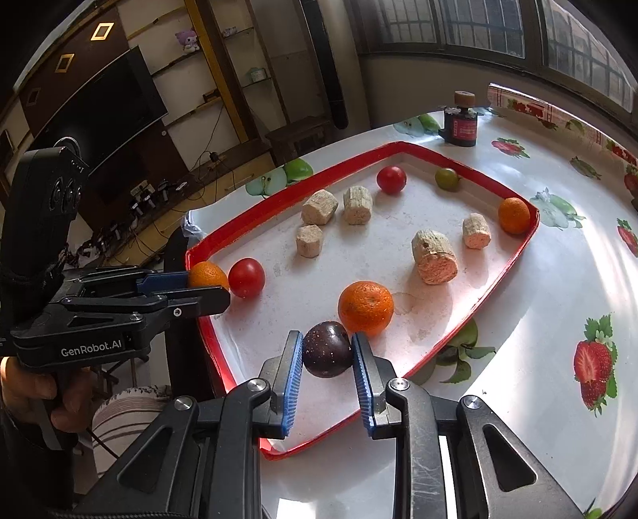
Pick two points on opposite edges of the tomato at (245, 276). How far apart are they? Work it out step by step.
Physical size ~ 3.2 cm
Edge pixels: (244, 258), (248, 297)
Size in the image = sqrt((248 - 244)**2 + (297 - 258)**2) = 39 px
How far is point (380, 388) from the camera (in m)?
0.08
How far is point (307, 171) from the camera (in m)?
0.32
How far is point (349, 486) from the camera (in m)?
0.11
